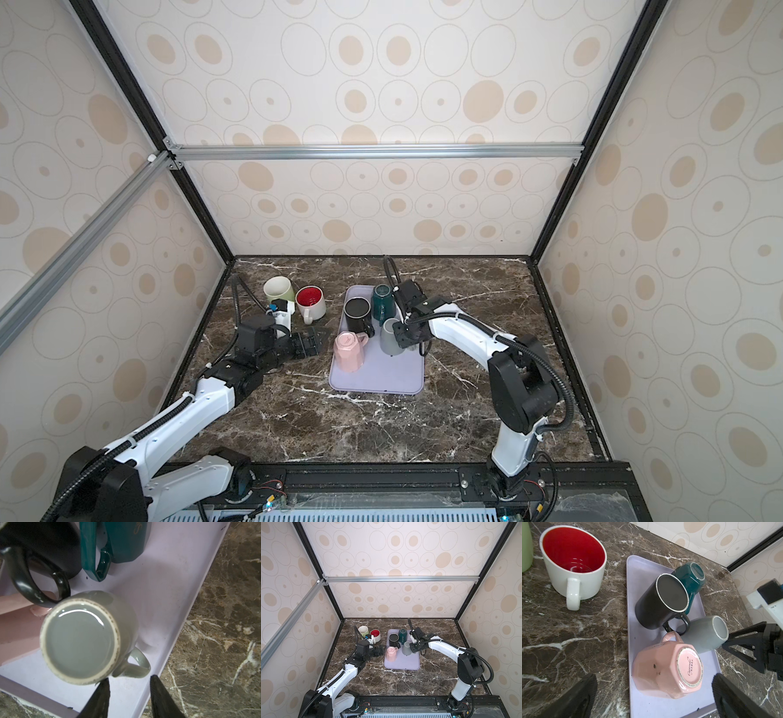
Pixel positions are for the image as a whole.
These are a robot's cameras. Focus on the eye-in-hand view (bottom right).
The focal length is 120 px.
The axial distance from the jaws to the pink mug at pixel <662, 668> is 5 cm.
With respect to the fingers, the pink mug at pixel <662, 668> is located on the right.
